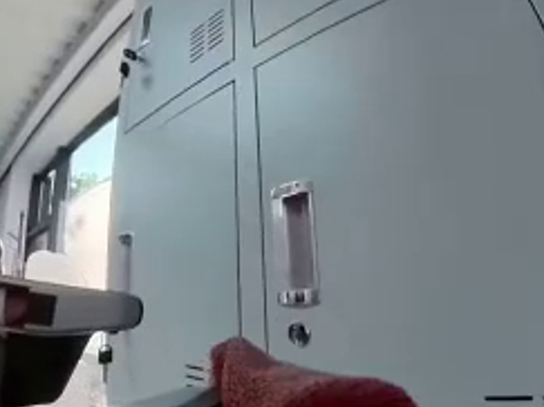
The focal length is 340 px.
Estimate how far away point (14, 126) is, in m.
3.08
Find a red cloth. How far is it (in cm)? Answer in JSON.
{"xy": [269, 396], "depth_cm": 8.5}
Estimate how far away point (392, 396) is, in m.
0.09
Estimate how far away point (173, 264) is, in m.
0.40
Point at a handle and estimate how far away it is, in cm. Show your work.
Pixel: (294, 215)
Endpoints: (291, 184), (300, 305)
Apparent span = √((300 − 291)² + (305 − 184)²) = 121 px
Physical span ≈ 10.5 cm
Distance from the camera = focal length × physical span ÷ apparent span = 340 × 10.5 ÷ 121 = 29.5 cm
